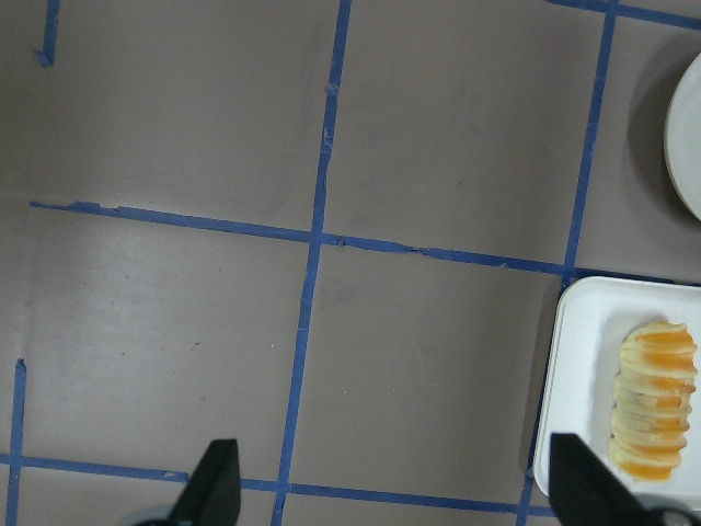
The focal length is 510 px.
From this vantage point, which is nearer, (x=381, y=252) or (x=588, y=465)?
(x=588, y=465)

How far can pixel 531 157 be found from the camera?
0.466m

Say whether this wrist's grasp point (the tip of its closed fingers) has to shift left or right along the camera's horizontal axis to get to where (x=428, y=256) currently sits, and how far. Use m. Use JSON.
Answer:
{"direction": "right", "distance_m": 0.058}

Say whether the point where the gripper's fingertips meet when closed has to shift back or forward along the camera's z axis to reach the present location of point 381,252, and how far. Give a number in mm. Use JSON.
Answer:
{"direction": "forward", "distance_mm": 306}

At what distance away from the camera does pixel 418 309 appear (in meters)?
0.474

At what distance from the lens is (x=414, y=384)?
1.578ft

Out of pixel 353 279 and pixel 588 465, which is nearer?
pixel 588 465

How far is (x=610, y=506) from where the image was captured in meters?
0.110

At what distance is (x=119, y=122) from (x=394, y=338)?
1.016 feet

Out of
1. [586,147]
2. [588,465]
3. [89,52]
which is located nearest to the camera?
[588,465]

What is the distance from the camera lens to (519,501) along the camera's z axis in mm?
500

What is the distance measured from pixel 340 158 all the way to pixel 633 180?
274mm

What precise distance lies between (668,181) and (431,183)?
8.89 inches

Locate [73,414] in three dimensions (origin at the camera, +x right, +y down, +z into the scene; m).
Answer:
(-0.254, 0.138, 0.463)

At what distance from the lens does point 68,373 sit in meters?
0.459

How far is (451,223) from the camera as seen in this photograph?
0.468 m

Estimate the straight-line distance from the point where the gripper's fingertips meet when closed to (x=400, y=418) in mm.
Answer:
337

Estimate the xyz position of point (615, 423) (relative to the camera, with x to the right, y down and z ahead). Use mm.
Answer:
(248, 152, 481)

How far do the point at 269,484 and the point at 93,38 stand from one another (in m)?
0.428

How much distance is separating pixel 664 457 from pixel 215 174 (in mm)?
476

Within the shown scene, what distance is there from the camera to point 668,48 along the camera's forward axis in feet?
1.521

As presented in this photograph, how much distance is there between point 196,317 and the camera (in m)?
0.461

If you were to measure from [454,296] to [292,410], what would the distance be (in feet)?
0.604

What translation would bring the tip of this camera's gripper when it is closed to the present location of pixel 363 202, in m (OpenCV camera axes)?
(-0.002, -0.113, 0.301)

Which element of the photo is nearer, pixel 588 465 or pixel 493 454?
pixel 588 465

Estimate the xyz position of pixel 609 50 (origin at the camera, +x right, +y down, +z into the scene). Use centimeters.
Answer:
(23.3, -19.3, 46.1)

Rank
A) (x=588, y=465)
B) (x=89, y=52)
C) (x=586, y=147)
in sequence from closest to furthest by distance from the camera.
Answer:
1. (x=588, y=465)
2. (x=89, y=52)
3. (x=586, y=147)
